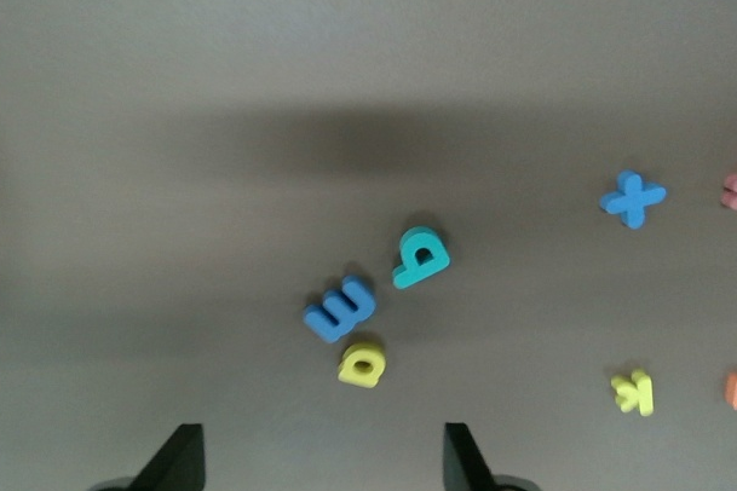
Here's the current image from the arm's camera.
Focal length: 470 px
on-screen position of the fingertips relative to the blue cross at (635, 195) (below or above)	below
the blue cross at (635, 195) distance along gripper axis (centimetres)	7.6
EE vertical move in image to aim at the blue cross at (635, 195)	up
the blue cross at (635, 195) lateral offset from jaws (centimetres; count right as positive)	15.1
